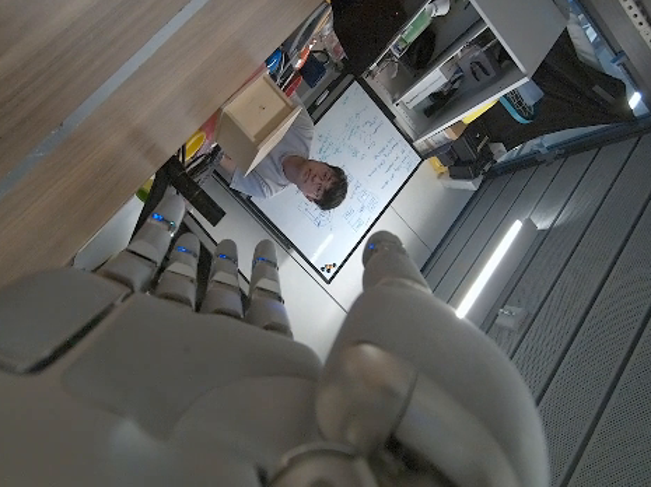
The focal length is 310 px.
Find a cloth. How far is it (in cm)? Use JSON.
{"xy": [265, 181], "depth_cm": 146.9}
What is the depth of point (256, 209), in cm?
205.0
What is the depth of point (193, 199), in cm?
58.0
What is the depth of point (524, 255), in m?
1.90
